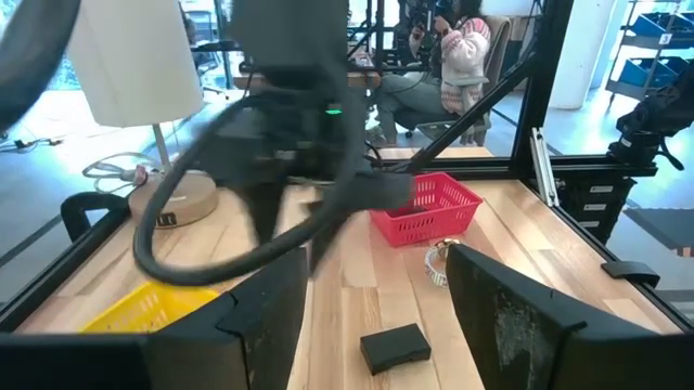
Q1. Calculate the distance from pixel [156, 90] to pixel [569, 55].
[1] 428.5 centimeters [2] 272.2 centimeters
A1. 1

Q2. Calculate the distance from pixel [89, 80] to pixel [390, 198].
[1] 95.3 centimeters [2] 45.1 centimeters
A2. 2

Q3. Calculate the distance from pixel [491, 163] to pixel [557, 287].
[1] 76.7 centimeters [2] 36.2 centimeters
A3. 2

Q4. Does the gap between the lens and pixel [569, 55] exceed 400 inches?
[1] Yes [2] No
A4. 2

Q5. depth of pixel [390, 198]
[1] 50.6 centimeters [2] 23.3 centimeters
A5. 2

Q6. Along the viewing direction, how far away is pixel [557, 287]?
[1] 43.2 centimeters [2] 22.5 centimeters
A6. 1

